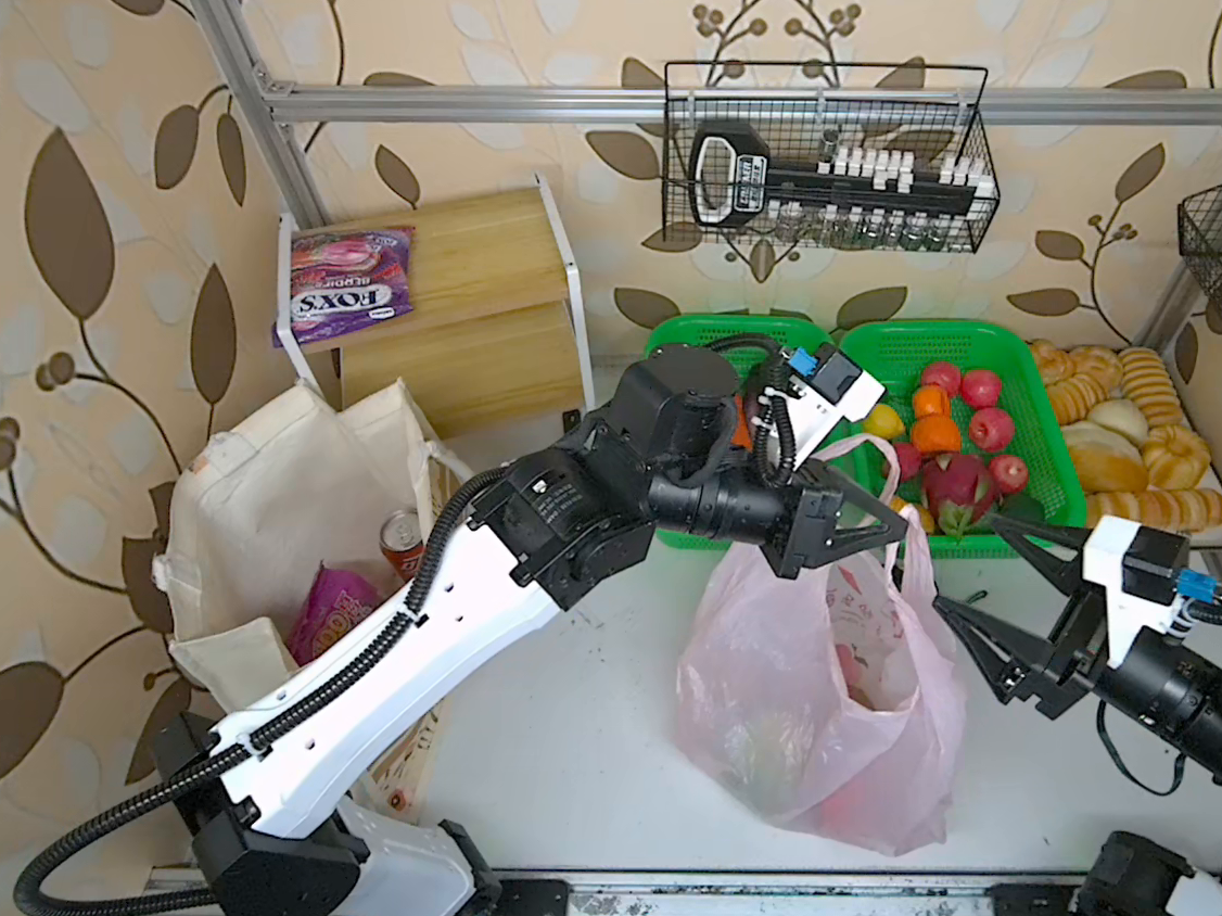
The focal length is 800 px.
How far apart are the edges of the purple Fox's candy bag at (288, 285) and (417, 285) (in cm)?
12.6
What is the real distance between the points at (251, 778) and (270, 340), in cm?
50.3
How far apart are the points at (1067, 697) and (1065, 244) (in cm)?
80.0
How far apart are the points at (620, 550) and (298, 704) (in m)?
0.182
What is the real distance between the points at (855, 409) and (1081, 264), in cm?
77.5
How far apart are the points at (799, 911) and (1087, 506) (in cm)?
59.1
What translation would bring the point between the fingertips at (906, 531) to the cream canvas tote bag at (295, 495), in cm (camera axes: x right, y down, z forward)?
-56.2, -0.9, 25.3
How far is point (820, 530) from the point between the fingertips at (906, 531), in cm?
9.5
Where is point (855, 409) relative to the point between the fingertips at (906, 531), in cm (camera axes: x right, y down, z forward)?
-4.4, -8.4, -4.4
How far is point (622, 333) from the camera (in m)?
1.198
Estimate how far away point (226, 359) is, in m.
0.916
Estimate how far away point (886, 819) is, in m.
0.675
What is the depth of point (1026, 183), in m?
1.027
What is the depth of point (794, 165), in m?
0.823
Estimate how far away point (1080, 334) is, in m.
1.199
